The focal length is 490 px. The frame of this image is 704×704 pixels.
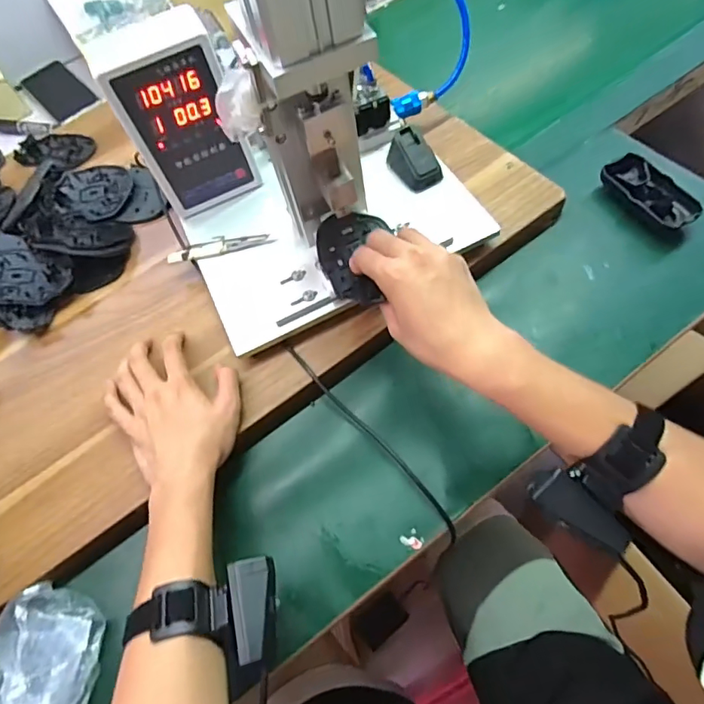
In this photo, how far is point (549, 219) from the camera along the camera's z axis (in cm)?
56.2

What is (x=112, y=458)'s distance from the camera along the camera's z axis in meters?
0.471

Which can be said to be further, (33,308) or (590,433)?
(33,308)

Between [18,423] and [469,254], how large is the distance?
0.517 meters

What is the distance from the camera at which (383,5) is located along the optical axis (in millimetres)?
846

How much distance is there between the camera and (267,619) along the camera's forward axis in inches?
13.93

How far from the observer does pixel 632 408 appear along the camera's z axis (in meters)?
0.350

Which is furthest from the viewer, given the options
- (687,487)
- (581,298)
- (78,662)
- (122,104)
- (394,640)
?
(394,640)

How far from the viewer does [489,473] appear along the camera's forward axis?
465mm

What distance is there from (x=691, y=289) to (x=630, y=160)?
0.173 meters

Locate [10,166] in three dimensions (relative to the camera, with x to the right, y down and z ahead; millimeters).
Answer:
(-496, -269, 712)

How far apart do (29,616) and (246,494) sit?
0.196 m

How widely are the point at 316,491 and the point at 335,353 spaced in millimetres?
137

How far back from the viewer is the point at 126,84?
0.449 m

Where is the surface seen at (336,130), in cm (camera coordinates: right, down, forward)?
(-1.2, -17.4, 38.5)

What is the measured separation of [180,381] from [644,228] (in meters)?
0.523

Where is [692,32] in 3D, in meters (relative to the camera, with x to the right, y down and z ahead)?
(0.571, -0.536, 0.822)

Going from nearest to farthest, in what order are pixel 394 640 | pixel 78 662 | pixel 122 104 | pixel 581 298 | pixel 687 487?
pixel 687 487
pixel 78 662
pixel 122 104
pixel 581 298
pixel 394 640

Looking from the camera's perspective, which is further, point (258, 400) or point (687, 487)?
point (258, 400)

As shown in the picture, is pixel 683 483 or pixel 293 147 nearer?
pixel 683 483

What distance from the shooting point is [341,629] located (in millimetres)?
1001

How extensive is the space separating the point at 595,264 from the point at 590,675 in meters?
0.425

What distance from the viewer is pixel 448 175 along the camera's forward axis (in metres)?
0.558
